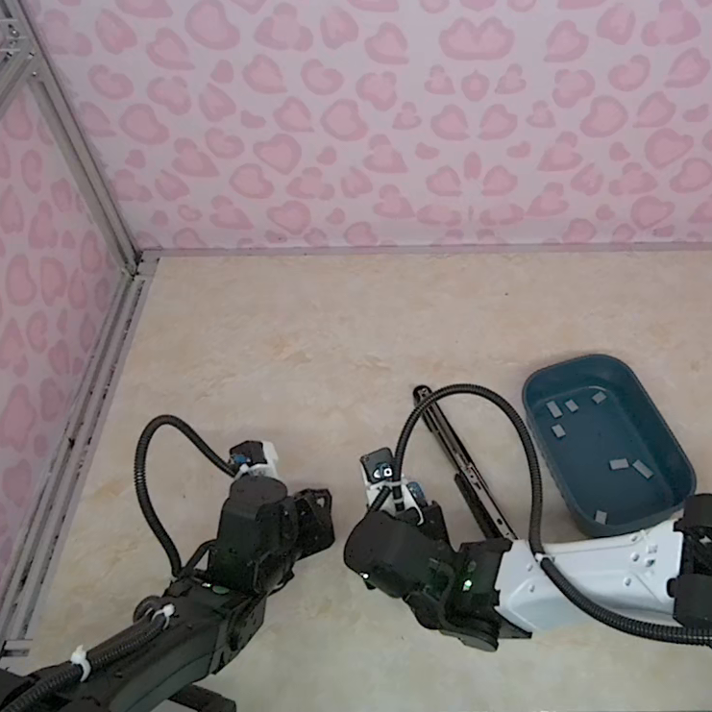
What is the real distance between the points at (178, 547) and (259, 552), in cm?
8.1
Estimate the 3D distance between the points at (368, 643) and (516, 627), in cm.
29.2
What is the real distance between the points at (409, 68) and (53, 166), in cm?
54.4
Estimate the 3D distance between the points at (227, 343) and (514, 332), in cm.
44.9
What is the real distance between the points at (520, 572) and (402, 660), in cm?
30.3
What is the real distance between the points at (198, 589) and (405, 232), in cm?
72.2
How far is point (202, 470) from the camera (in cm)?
78.0
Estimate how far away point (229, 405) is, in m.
1.05
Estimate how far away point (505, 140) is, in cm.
110.4
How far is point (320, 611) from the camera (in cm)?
85.6
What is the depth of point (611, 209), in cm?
121.4
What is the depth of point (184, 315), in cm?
117.2
